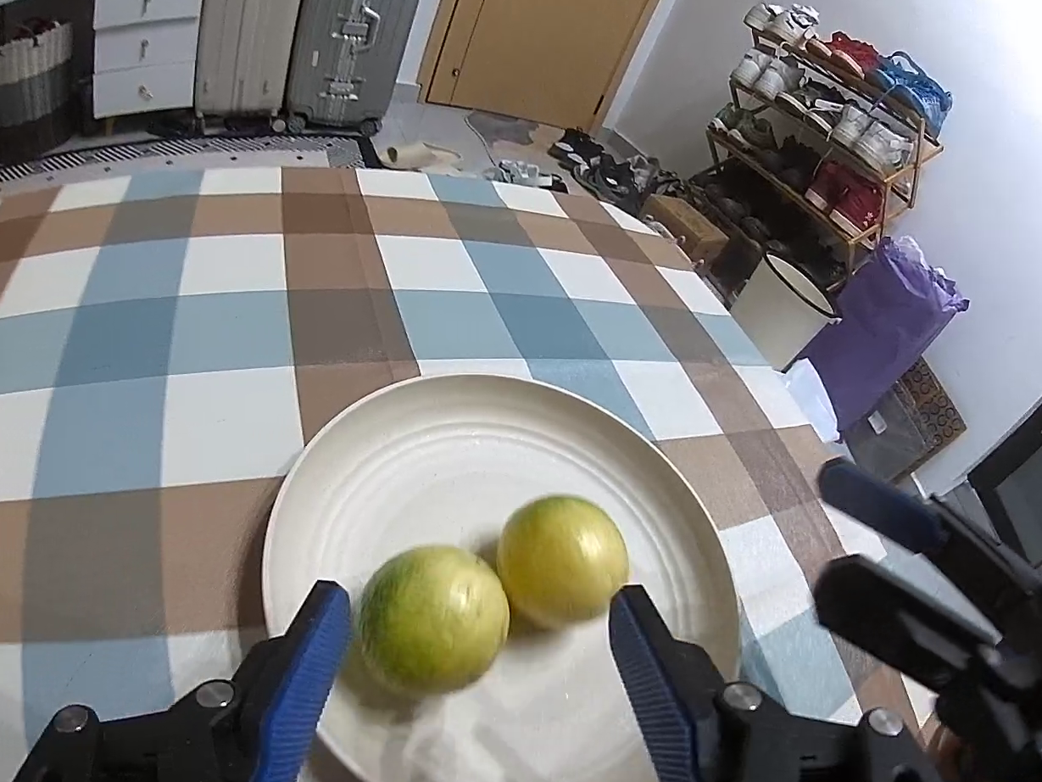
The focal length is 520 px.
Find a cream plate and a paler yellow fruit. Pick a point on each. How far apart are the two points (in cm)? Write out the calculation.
Cream plate: at (537, 753), depth: about 16.8 cm
Paler yellow fruit: at (561, 550), depth: about 17.2 cm
Offset in the image plane: about 7.7 cm
Depth offset = 17.2 - 16.8 = 0.4 cm
Total distance = sqrt(offset in the image plane^2 + depth offset^2) = sqrt(7.7^2 + 0.4^2) = 7.7 cm
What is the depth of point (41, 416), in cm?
18.1
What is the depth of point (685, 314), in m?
0.404
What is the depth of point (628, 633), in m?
0.102
